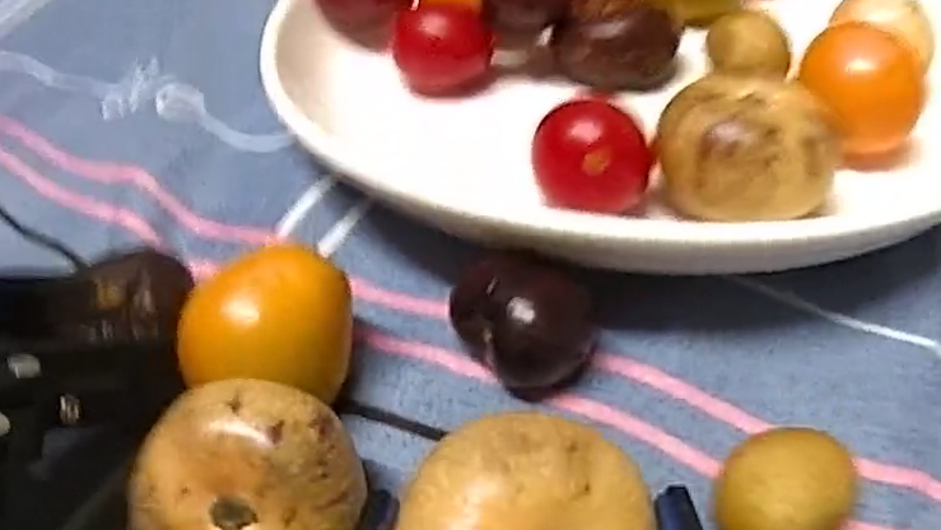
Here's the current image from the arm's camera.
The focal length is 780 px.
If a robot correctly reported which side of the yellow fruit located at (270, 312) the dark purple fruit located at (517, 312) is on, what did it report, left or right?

Right.

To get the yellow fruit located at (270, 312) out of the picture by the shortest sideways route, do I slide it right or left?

Left.

